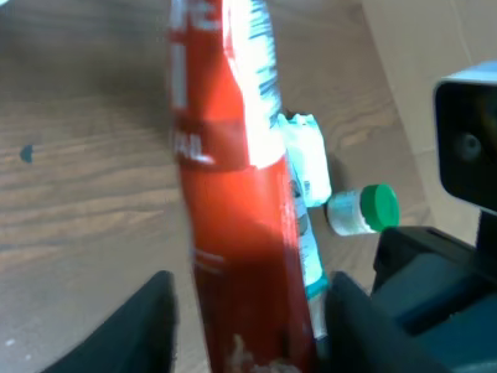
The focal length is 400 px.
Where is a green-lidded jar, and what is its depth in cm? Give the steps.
Pixel: (362, 211)
Endpoints: (328, 220), (398, 202)
Span in the image = √((398 - 328)² + (220 - 202)²) = 72 px
Actual span ≈ 10.2 cm
Depth = focal length × actual span / span in the image = 400 × 10.2 / 72 = 56.7 cm
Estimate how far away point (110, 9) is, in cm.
42.4
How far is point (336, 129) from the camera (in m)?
0.68
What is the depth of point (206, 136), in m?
0.07
